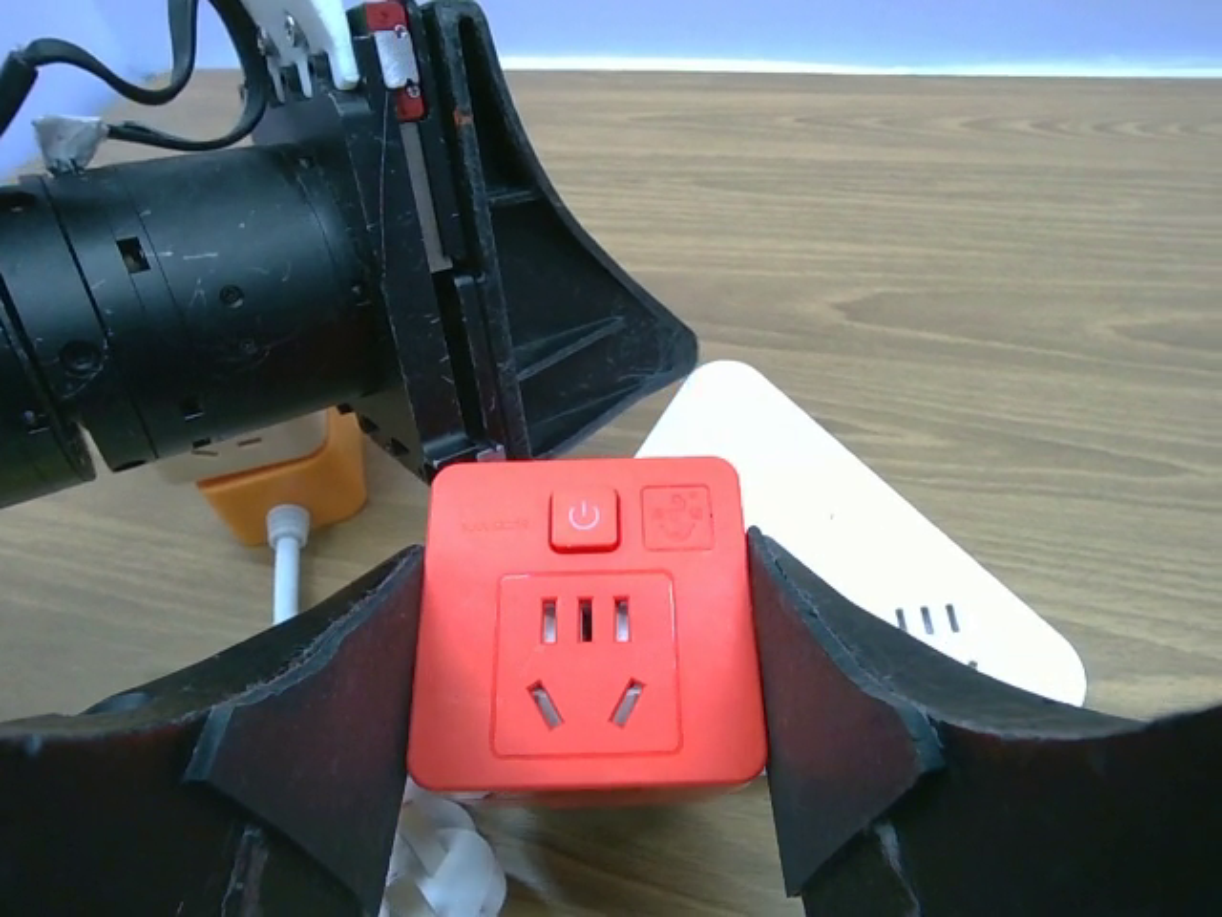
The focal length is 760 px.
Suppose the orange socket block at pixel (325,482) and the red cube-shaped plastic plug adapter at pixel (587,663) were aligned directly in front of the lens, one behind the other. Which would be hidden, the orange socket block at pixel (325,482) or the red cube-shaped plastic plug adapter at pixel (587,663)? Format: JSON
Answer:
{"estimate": "the orange socket block"}
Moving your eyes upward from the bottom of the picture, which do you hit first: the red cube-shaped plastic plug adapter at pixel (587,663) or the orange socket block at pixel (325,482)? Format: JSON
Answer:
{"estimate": "the red cube-shaped plastic plug adapter"}
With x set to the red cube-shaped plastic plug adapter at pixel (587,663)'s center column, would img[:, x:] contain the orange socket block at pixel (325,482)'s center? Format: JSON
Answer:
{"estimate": "no"}
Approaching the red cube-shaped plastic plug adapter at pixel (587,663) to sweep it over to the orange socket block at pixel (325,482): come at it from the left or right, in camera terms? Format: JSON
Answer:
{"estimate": "right"}
